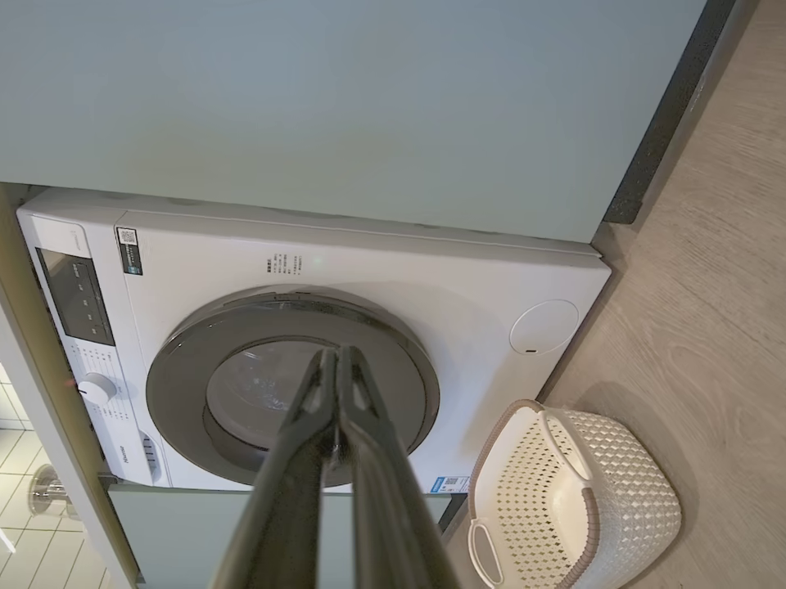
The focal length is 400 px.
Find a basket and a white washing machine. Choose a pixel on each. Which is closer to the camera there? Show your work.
Basket: pixel (562, 500), depth ≈ 69.2 cm
White washing machine: pixel (202, 291), depth ≈ 55.8 cm
Depths: 55.8 < 69.2
Closer: white washing machine
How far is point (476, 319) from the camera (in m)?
0.625
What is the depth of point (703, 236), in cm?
48.5
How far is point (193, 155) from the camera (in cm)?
46.4
